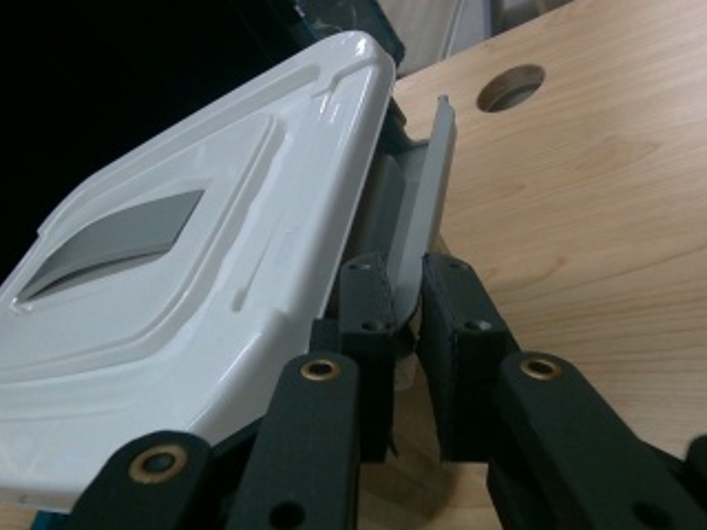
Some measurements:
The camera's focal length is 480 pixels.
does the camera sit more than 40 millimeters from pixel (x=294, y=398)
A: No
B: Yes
B
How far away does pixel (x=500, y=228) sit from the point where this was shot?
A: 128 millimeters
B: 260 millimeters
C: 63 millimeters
B
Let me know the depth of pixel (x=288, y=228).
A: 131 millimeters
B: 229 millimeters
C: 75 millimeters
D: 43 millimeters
A
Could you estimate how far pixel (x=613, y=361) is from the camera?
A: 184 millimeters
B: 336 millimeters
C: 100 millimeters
A
